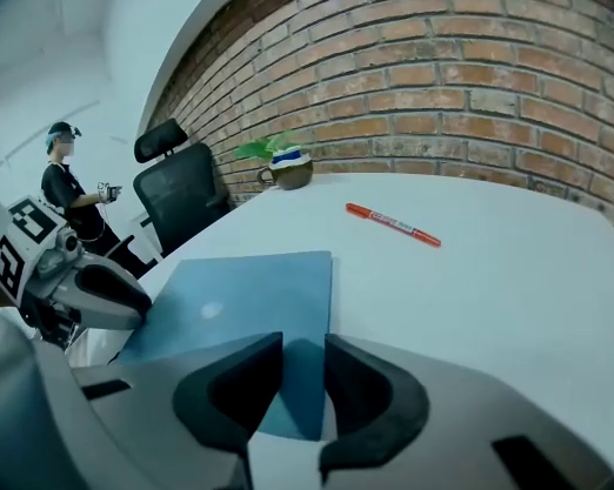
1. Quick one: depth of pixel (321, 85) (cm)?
40.7 centimetres
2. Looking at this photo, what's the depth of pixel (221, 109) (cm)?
65.7 centimetres
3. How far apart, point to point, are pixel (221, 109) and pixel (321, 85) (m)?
0.526 metres
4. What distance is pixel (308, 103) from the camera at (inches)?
18.3 inches
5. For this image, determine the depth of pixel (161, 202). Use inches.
33.3 inches
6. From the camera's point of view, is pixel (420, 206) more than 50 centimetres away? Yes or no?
No
